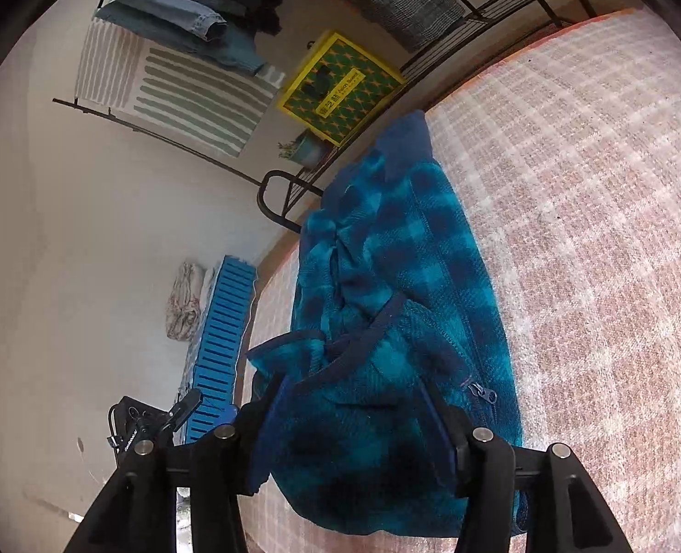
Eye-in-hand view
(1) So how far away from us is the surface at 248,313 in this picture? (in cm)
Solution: 202 cm.
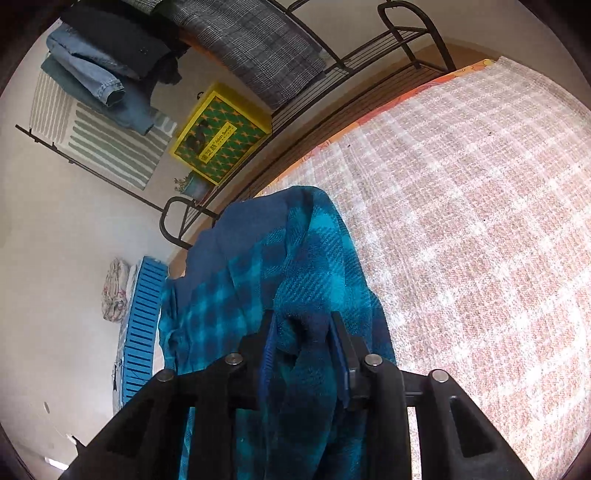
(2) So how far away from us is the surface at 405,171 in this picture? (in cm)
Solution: 20 cm.
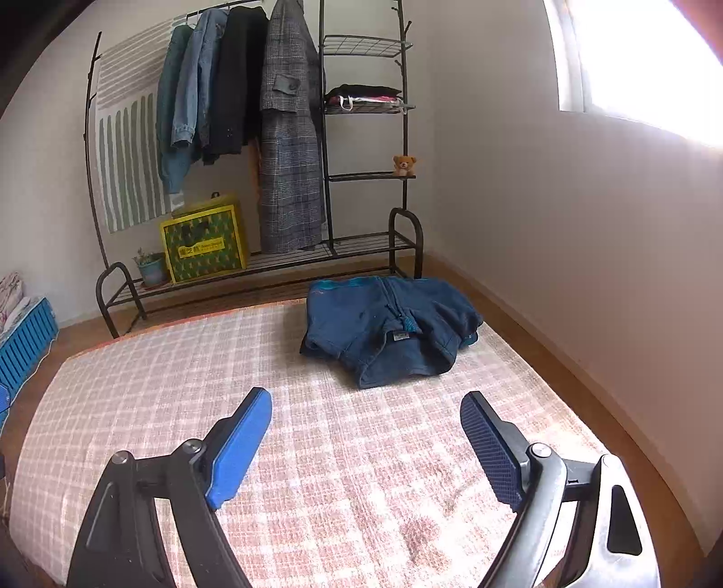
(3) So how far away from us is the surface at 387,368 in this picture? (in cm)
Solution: 42 cm.
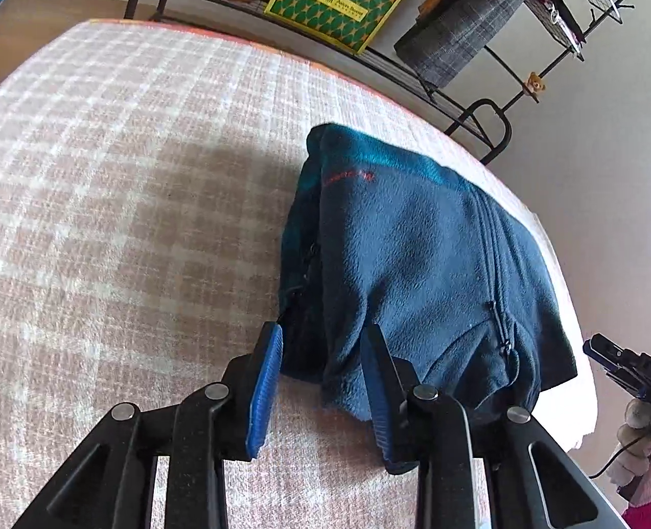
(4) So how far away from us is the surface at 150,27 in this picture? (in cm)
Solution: 33 cm.
